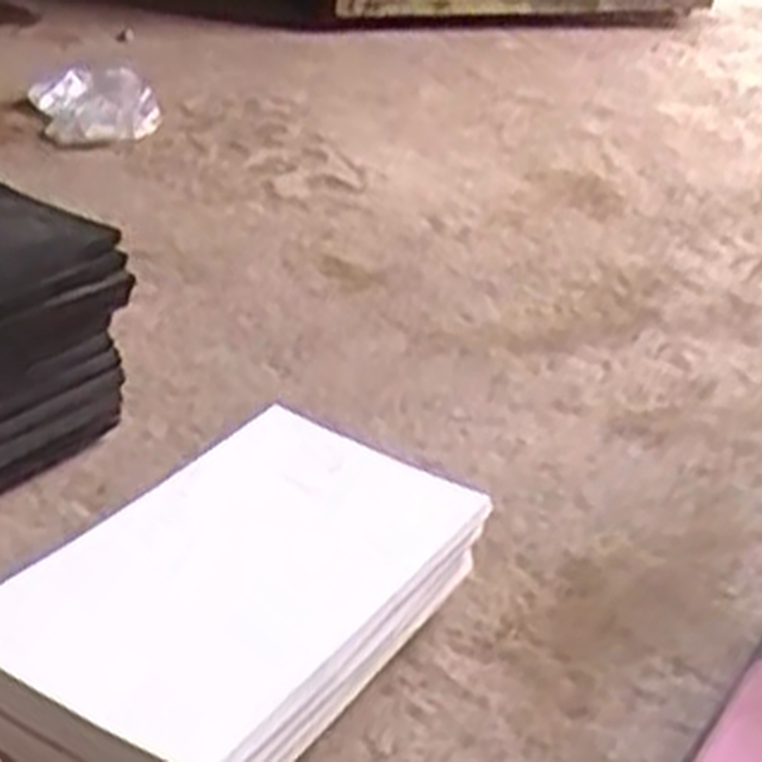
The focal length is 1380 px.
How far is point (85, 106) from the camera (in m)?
1.500
